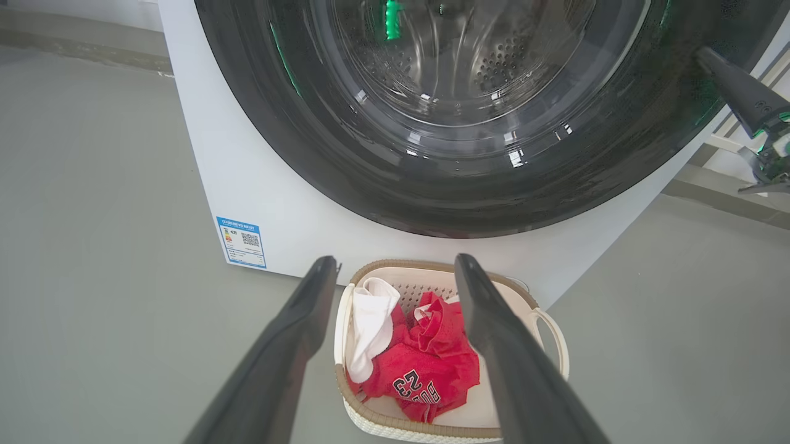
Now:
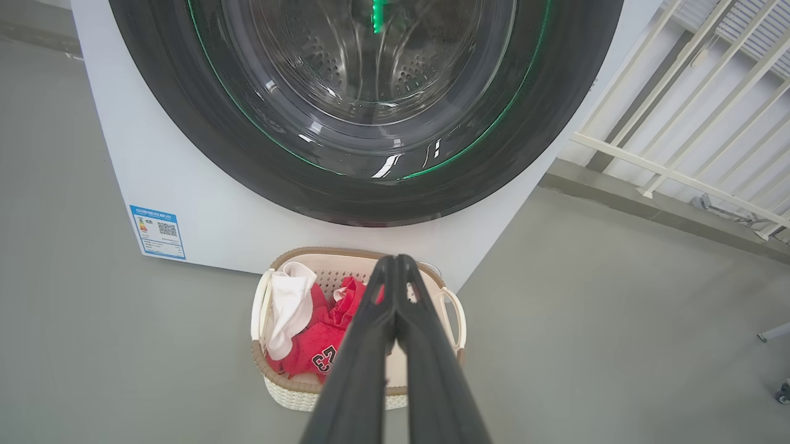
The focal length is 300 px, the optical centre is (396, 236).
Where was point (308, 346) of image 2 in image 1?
[388, 368]
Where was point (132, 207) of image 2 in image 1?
[218, 218]
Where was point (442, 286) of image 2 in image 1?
[534, 306]
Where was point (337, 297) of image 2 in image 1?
[418, 315]
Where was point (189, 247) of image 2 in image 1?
[270, 257]
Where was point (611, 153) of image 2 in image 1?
[717, 145]
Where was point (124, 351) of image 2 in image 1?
[211, 360]
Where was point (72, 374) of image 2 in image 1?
[165, 381]
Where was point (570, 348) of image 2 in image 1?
[677, 377]
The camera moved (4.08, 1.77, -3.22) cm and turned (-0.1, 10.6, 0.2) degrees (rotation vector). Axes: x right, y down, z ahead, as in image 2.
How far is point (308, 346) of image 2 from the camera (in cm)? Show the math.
Match in image 1: (388, 368)
Lens distortion: small
Corrected for the turn = (388, 368) rotated by (0.1, -10.6, -0.2) degrees = (332, 370)
Parallax in x = 332 − 308 = 24 px
Pixels from centre = 332 − 396 = -64 px
Depth = (focal length × move right − pixels from centre × move ahead) ÷ parallax = (300 × 4.08 − (-64) × (-3.22)) ÷ 24 = (1224 − 206.08) ÷ 24 = 1017.92 ÷ 24 = 42.4 cm
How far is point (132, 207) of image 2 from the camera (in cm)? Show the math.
Match in image 1: (218, 218)
Lens distortion: too large to triangulate
Depth by eye ≈ 43.6 cm
